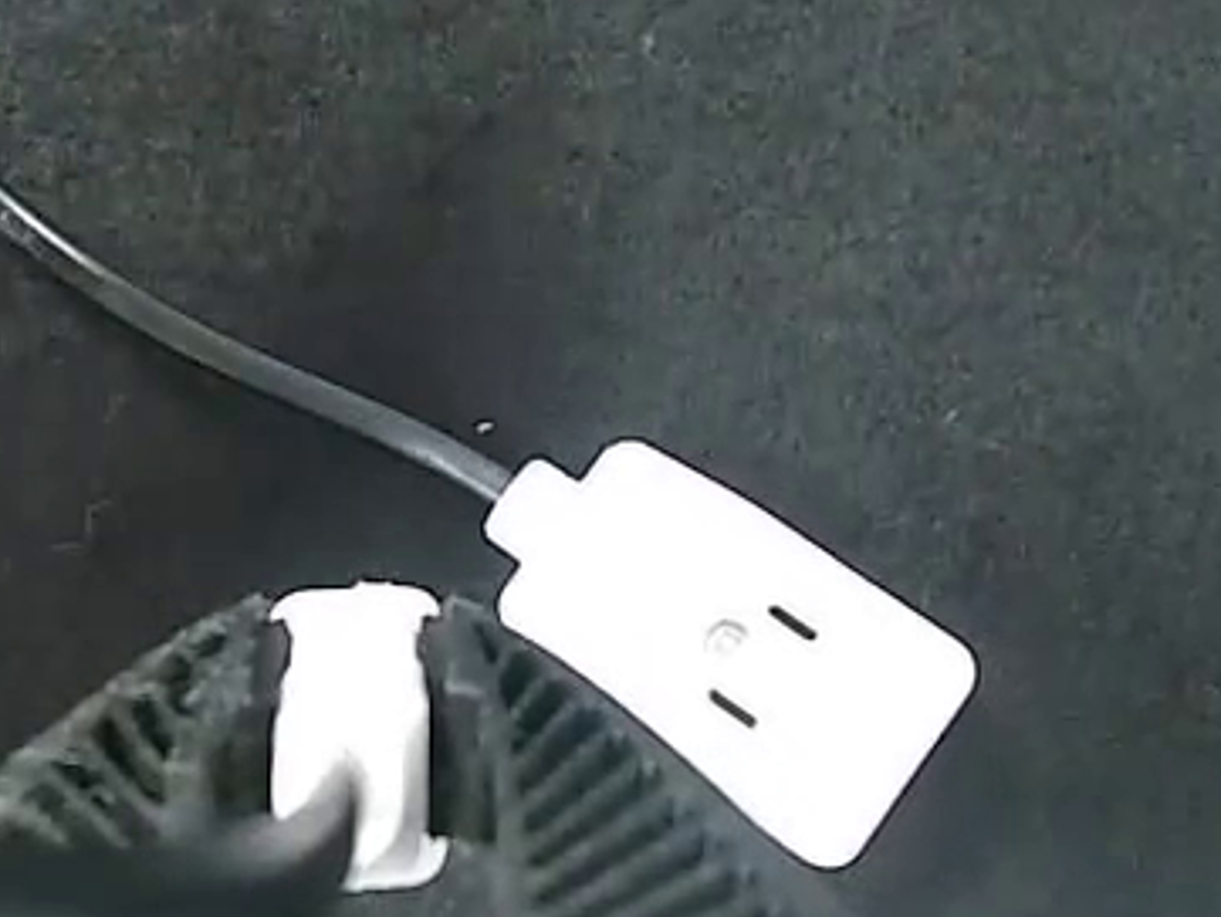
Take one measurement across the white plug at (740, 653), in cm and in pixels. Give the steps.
Physical span: about 5.5 cm
Edge pixels: (508, 494), (915, 773)
Apparent span = sqrt((915 - 508)^2 + (773 - 494)^2) = 493 px
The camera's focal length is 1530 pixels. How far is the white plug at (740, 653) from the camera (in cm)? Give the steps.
Distance from the camera = focal length * physical span / apparent span = 1530 * 5.5 / 493 = 17.1 cm
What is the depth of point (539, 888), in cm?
9.9
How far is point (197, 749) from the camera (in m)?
0.11
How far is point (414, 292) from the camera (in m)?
0.20
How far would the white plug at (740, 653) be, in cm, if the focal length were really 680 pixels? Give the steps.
Distance from the camera = focal length * physical span / apparent span = 680 * 5.5 / 493 = 7.6 cm
